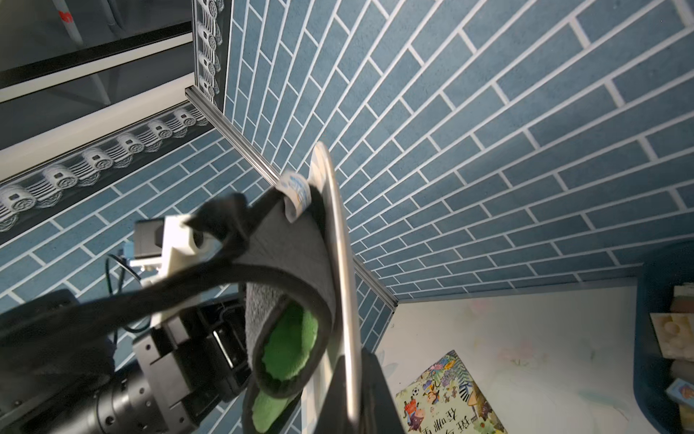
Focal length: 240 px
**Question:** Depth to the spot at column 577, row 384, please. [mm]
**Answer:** 355 mm

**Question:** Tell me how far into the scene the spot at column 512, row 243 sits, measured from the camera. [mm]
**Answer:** 495 mm

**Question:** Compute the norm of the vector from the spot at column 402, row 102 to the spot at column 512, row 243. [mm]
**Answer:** 341 mm

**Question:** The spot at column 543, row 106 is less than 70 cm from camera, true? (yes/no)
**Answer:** yes

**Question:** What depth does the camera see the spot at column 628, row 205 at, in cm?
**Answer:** 35.1 cm

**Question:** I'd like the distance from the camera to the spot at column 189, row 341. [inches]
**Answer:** 6.7 in

